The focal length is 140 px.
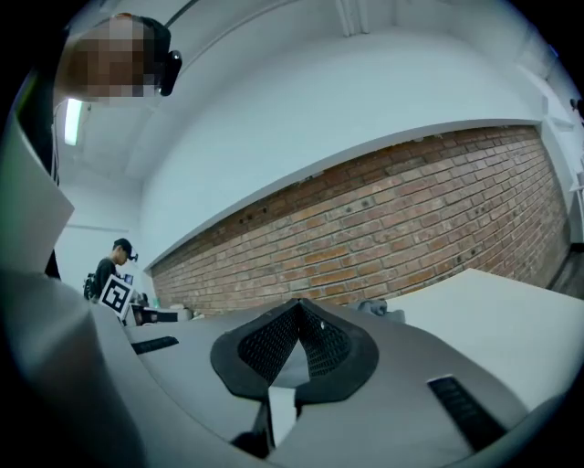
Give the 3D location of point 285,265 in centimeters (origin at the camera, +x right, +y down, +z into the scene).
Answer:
(-8.0, 17.7, 74.7)

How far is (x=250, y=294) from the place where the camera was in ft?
2.678

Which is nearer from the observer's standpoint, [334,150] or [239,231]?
[334,150]

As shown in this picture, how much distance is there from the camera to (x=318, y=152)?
572mm

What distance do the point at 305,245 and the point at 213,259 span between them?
74.3cm

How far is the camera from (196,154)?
3.080 feet

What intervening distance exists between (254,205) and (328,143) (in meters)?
0.560

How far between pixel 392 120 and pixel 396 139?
93 millimetres

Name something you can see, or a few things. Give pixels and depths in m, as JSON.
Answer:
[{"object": "garment", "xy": [380, 309], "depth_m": 0.381}]

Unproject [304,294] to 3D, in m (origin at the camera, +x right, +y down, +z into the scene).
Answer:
(0.024, 0.326, 0.698)

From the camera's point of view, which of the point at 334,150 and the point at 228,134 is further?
the point at 228,134

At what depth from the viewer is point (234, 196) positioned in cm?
72.6

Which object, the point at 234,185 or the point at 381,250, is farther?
the point at 234,185

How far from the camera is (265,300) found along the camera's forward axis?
0.774 metres

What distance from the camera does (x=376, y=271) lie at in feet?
1.929

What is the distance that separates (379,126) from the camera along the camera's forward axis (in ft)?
1.573

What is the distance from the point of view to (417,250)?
1.724 feet

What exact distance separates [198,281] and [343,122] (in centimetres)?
154.2
